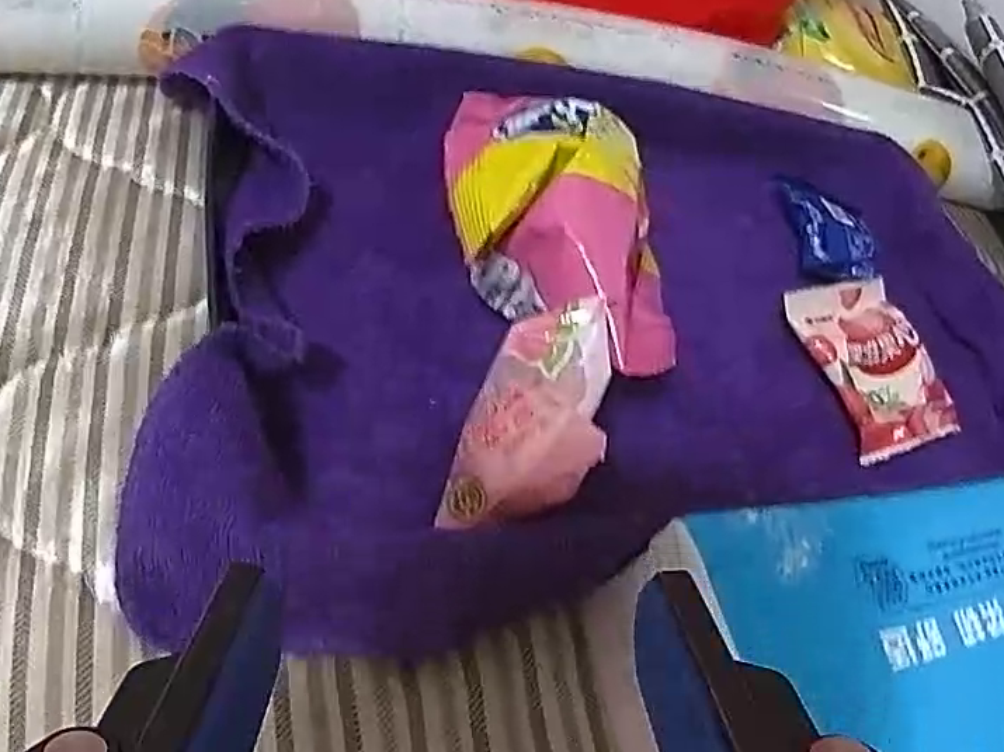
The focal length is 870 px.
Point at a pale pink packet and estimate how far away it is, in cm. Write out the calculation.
Pixel: (530, 442)
Opposite edges: (474, 399), (606, 440)
Apparent span = sqrt((606 - 474)**2 + (440 - 399)**2) = 138 px
Physical span ~ 3.4 cm
Depth = focal length * physical span / apparent span = 870 * 3.4 / 138 = 21.4 cm
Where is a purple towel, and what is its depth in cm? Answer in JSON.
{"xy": [351, 334], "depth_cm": 26.1}
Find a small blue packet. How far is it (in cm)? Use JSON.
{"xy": [834, 240], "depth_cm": 34.5}
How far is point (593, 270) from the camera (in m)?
0.237
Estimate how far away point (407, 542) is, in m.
0.183
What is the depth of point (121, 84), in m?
0.315
